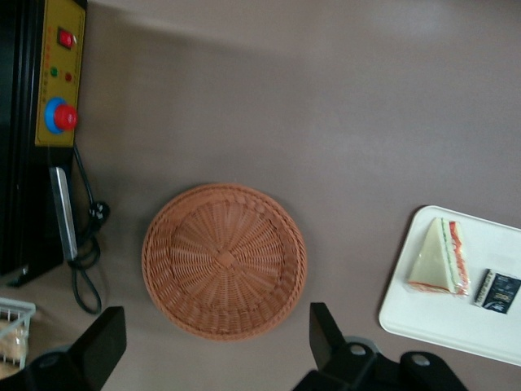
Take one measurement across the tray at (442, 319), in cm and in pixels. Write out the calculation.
True size ≈ 26.8 cm
Edge pixels: (448, 346), (480, 218)
Apparent size = √((480 − 448)² + (346 − 218)²) = 132 px
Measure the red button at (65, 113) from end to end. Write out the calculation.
True size ≈ 4.2 cm
Edge pixels: (65, 104), (65, 130)
Apparent size = 130 − 104 = 26 px
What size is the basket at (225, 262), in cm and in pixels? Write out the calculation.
True size ≈ 29.0 cm
Edge pixels: (142, 262), (306, 262)
Apparent size = 306 − 142 = 164 px
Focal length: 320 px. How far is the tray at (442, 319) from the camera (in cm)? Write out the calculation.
Depth = focal length × true size / apparent size = 320 × 26.8 / 132 = 65.0 cm
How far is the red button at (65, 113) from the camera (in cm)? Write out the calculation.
Depth = focal length × true size / apparent size = 320 × 4.2 / 26 = 51.7 cm
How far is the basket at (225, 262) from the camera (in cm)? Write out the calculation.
Depth = focal length × true size / apparent size = 320 × 29.0 / 164 = 56.6 cm
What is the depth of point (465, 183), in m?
0.589
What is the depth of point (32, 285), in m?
0.629
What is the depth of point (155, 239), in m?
0.561
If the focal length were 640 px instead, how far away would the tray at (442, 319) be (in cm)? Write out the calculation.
Depth = focal length × true size / apparent size = 640 × 26.8 / 132 = 129.9 cm
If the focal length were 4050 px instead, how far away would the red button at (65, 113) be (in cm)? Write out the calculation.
Depth = focal length × true size / apparent size = 4050 × 4.2 / 26 = 654.2 cm
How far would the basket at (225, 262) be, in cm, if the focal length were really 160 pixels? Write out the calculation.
Depth = focal length × true size / apparent size = 160 × 29.0 / 164 = 28.3 cm
